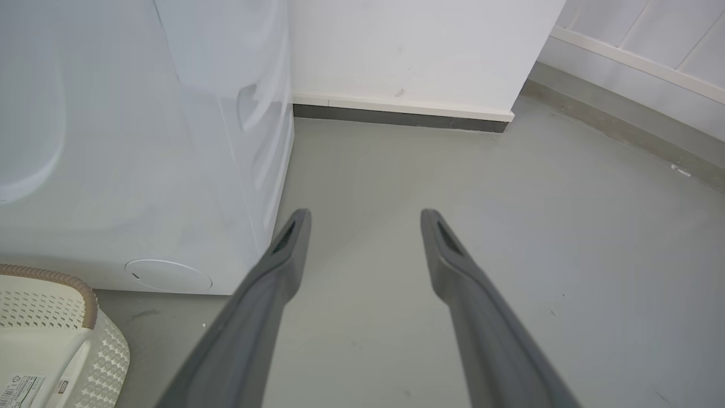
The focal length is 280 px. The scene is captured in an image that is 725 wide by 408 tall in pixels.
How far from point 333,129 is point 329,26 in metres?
0.279

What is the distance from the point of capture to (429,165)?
80.5 cm

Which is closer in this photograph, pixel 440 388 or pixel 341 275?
pixel 440 388

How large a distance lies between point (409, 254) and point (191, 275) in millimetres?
394

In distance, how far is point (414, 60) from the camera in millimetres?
777

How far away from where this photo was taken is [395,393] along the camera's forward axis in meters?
0.413

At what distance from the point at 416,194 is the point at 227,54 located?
52.7cm

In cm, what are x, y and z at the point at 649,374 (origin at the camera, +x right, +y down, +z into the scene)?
(51.2, 31.0, 46.0)

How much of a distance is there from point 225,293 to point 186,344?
0.092 m

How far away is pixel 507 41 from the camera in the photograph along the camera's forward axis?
75.7cm

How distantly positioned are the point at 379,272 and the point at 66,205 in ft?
1.514

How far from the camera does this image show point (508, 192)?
0.760m

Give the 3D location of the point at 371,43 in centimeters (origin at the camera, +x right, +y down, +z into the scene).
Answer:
(2.8, -42.0, 74.6)

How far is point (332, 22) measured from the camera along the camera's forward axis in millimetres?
713

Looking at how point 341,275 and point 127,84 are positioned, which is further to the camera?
point 341,275

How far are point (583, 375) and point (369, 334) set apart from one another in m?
0.371

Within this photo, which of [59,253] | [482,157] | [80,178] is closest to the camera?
[80,178]

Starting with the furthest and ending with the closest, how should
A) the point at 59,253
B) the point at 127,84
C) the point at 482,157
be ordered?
the point at 482,157 > the point at 59,253 > the point at 127,84

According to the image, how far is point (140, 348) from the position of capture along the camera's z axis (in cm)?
41.2

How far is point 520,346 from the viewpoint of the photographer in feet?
0.200

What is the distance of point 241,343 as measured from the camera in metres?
0.064

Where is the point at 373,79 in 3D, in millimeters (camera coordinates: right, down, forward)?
(37, -349, 810)

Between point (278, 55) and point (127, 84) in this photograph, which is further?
point (278, 55)
